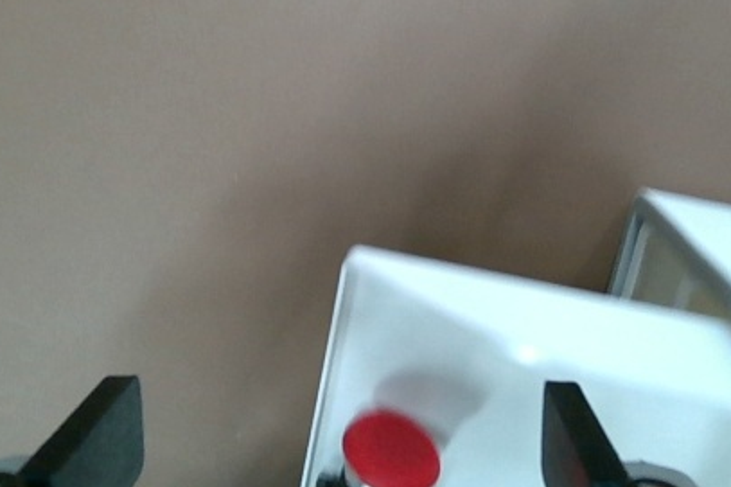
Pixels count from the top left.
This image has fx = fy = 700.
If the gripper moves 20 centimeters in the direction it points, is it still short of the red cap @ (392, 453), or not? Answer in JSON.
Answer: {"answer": false}
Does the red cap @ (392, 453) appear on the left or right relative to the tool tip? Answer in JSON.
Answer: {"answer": "right"}
